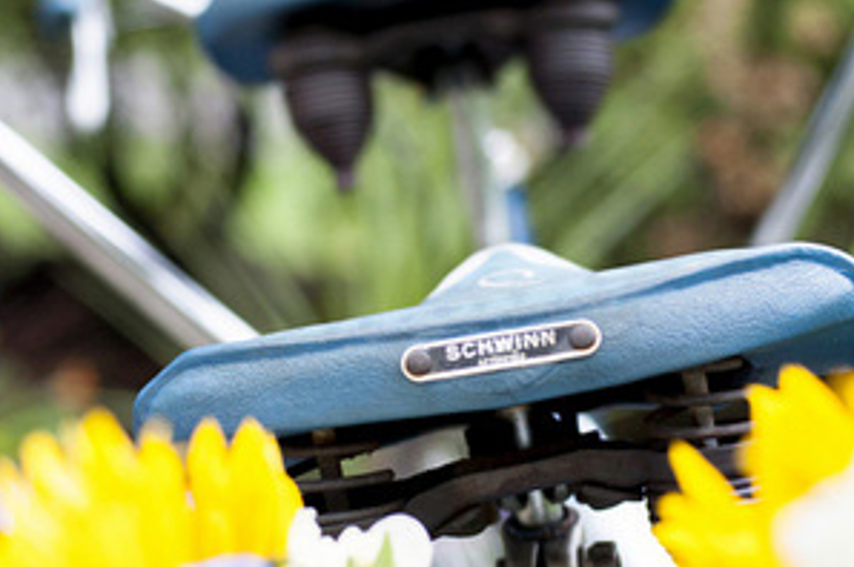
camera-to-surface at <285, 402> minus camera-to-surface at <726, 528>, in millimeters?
158
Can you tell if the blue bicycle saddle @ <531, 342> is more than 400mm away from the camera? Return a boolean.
True
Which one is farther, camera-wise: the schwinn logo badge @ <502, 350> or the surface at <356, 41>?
surface at <356, 41>
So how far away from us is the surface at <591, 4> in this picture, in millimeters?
930
